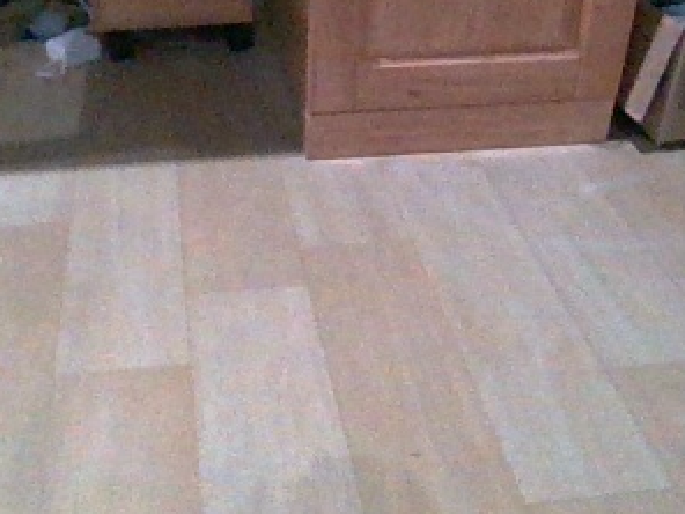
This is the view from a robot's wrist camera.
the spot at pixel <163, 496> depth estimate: 30 inches
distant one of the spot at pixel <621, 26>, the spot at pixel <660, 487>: the spot at pixel <621, 26>
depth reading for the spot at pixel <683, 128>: 47 inches
